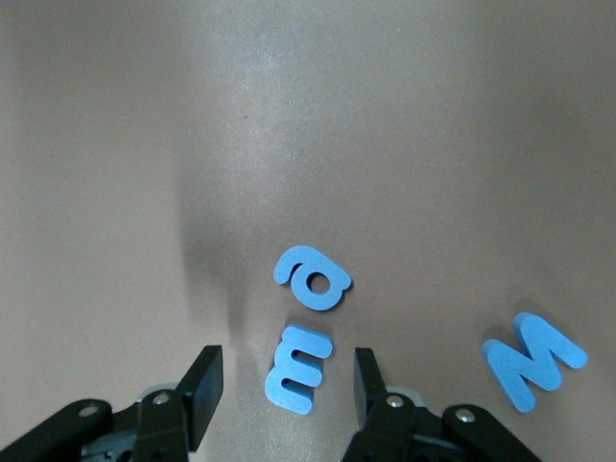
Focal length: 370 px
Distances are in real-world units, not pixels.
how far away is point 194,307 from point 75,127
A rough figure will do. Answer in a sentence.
I'd say 111 mm.
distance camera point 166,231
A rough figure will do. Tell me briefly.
Maybe 184 mm.
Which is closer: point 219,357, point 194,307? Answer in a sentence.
Point 219,357 is the nearer one.
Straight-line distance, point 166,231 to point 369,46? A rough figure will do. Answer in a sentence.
It's about 134 mm.
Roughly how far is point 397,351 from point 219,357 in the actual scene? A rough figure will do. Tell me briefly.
Best guess: 81 mm.
